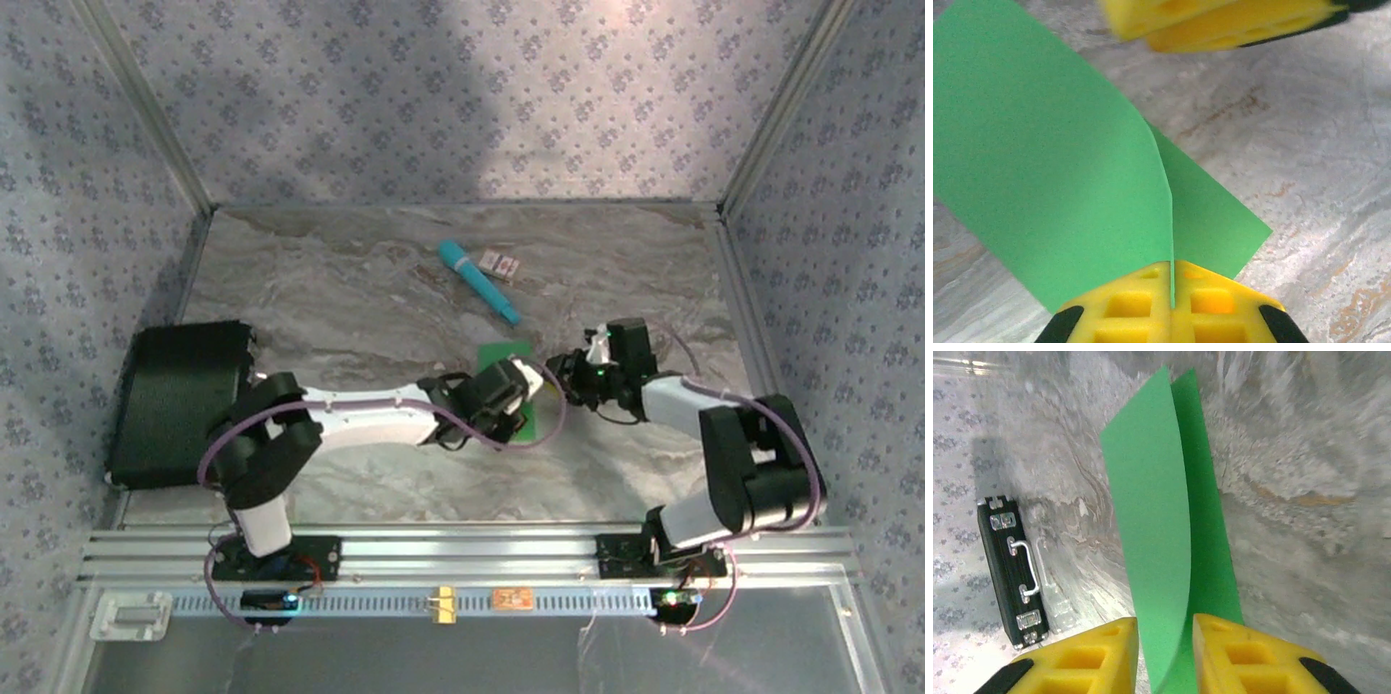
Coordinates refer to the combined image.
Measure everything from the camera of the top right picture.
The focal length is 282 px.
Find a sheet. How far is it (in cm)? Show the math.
Pixel: (1055, 164)
Opposite edges: (991, 250), (1127, 101)
Size in pixels = sqrt((1127 - 991)**2 + (250 - 101)**2) = 202 px
Real size ~ 9.9 cm
Depth = focal length * real size / size in pixels = 282 * 9.9 / 202 = 13.8 cm
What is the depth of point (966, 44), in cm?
14.6
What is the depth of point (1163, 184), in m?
0.138
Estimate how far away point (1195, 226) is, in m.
0.135
